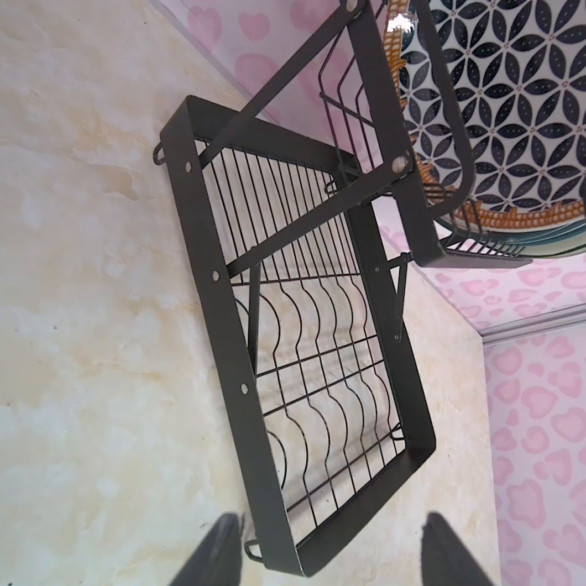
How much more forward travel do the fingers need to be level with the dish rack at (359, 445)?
Around 0.307 m to go.

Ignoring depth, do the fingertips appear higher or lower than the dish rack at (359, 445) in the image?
In the image, the fingertips appear lower than the dish rack at (359, 445).

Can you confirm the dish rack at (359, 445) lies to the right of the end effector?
Yes.

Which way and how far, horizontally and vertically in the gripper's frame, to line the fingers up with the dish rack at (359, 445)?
The gripper should go 0.038 m to the right and 0.271 m down.

